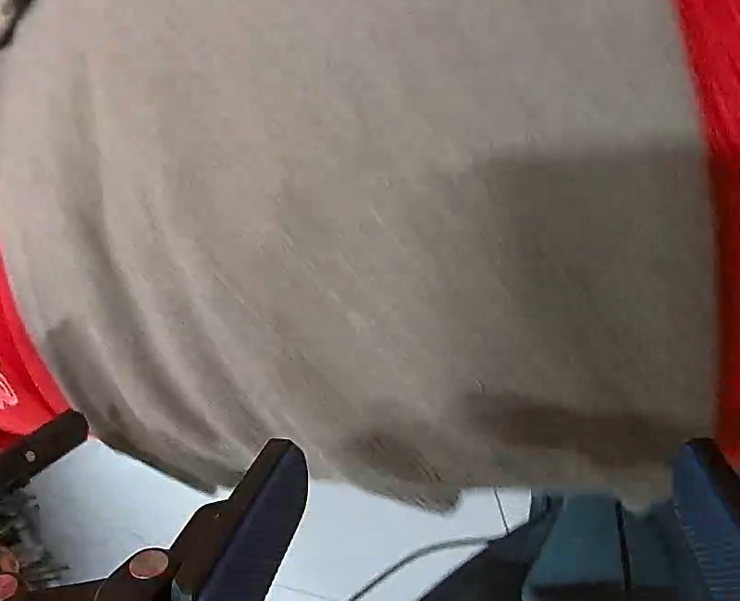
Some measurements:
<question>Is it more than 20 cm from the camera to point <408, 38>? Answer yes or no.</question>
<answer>no</answer>
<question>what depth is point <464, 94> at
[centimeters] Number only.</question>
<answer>9.9</answer>
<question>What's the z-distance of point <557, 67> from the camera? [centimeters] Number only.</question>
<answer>8.6</answer>
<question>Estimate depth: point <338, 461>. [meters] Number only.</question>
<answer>0.171</answer>
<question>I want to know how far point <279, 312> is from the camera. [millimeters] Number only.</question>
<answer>158</answer>
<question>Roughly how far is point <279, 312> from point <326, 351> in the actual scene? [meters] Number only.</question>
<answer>0.018</answer>
